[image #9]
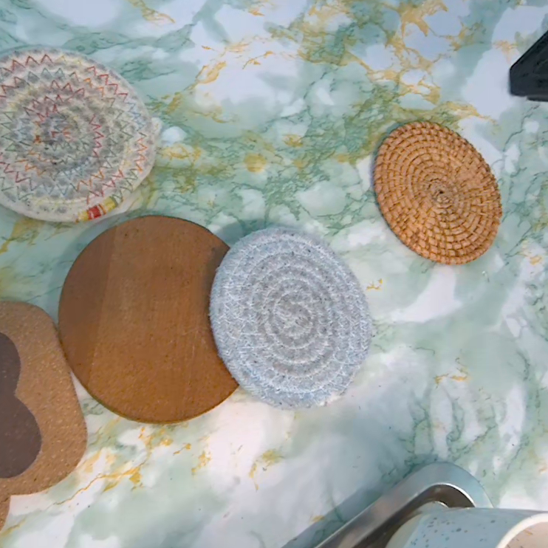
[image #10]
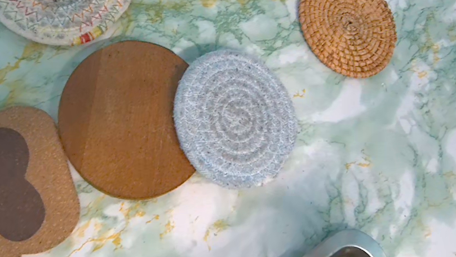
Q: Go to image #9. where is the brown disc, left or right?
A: Left.
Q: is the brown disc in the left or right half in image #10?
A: Left.
